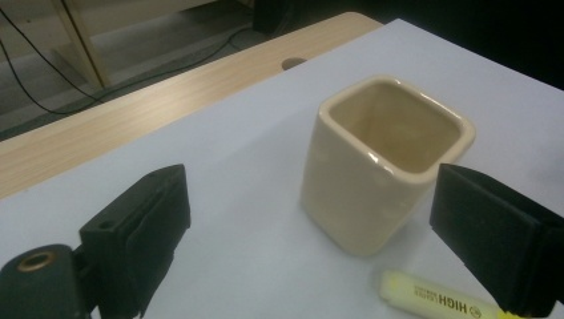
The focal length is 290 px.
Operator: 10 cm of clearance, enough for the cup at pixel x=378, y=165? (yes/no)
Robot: yes
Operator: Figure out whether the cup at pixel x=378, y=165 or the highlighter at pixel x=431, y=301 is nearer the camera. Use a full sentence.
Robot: Measured from the camera, the closer of the highlighter at pixel x=431, y=301 and the cup at pixel x=378, y=165 is the cup.
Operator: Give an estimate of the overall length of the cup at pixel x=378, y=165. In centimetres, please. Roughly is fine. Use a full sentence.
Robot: The maximum extent of the cup at pixel x=378, y=165 is roughly 13 cm.
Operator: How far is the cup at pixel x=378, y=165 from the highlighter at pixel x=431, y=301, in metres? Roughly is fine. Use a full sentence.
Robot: A straight line from the cup at pixel x=378, y=165 to the highlighter at pixel x=431, y=301 would be 0.12 m long.
